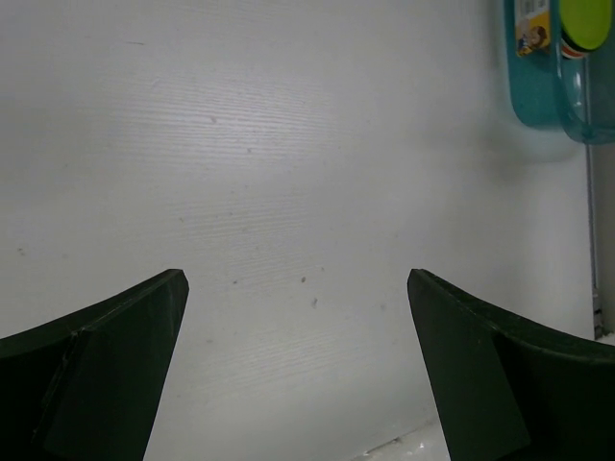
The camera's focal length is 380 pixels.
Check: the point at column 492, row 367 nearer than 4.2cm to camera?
no
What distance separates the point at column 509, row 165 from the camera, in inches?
approximately 21.0in
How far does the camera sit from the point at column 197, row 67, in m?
approximately 0.324m
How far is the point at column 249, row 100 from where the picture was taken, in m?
approximately 0.347m
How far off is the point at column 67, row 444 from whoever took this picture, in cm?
approximately 7.9cm
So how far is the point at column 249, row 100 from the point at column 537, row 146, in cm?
approximately 45.8cm
